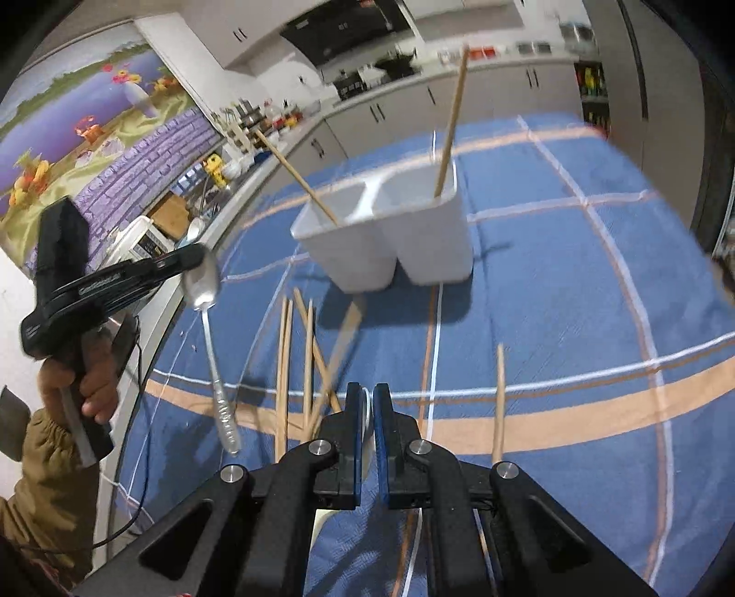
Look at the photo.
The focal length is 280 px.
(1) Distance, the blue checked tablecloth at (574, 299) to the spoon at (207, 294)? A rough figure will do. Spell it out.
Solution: thirty centimetres
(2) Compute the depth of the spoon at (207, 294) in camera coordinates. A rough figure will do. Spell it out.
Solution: twenty-one centimetres
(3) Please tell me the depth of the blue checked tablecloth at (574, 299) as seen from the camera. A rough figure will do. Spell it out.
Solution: eighteen centimetres
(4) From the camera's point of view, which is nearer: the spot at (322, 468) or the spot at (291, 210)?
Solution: the spot at (322, 468)
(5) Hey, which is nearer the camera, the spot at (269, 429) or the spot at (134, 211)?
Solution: the spot at (269, 429)
